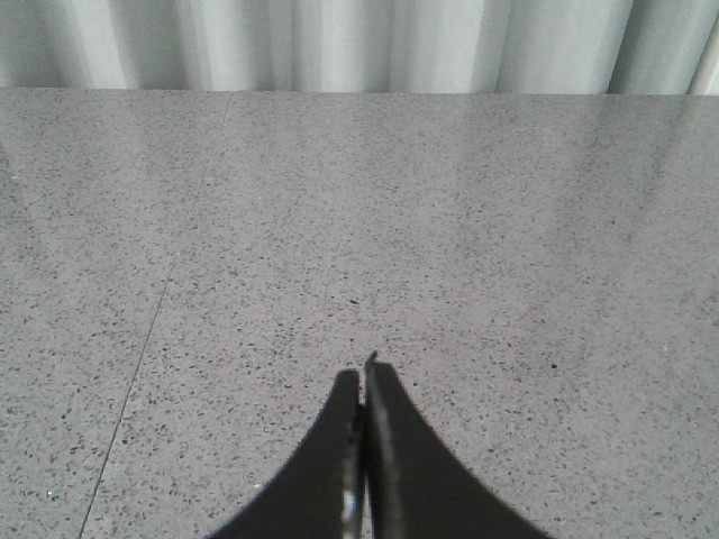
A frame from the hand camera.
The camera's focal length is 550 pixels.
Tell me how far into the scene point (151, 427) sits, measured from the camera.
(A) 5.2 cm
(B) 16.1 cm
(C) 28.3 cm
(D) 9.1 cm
C
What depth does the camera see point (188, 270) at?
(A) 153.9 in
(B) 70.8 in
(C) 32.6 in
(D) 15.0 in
D
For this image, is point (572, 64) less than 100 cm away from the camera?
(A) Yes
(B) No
A
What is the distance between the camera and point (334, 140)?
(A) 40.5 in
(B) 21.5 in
B
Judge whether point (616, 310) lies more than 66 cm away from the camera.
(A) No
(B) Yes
A
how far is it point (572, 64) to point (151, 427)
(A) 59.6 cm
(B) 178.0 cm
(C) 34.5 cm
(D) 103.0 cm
A
